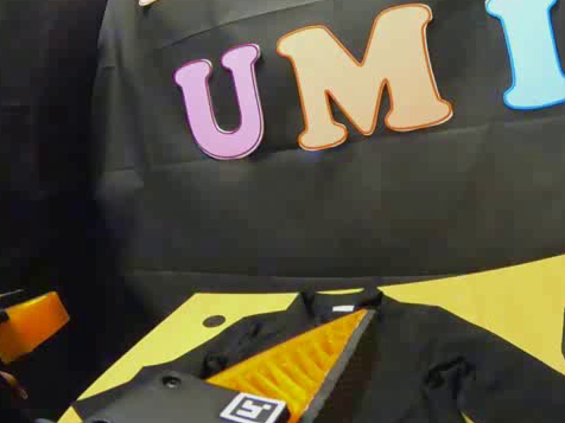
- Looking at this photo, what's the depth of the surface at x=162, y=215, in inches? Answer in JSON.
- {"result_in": 44.8}
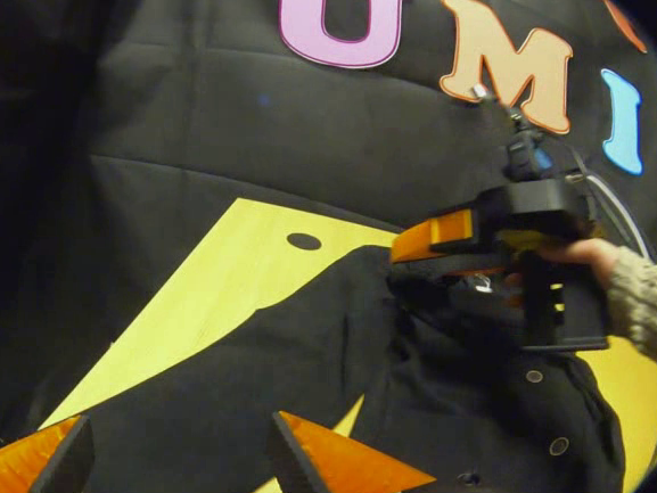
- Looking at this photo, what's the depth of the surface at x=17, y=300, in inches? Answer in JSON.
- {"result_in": 18.7}
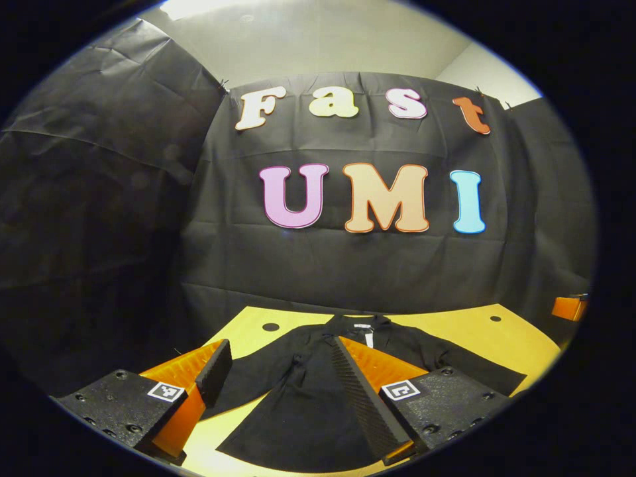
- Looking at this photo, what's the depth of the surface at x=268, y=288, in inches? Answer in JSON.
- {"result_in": 35.2}
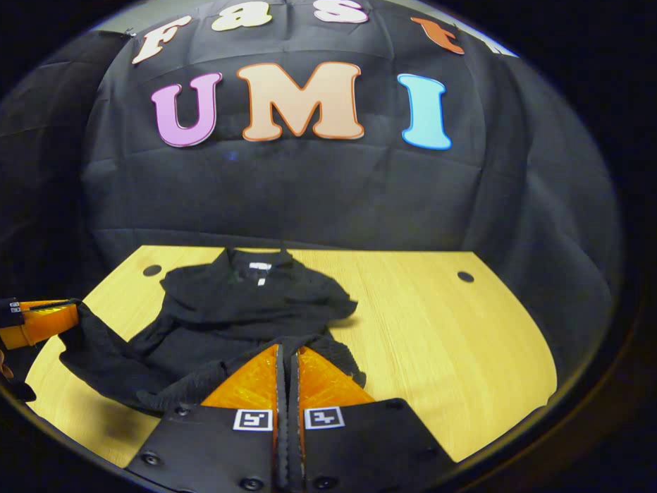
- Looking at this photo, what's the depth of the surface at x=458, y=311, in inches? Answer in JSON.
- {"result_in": 16.3}
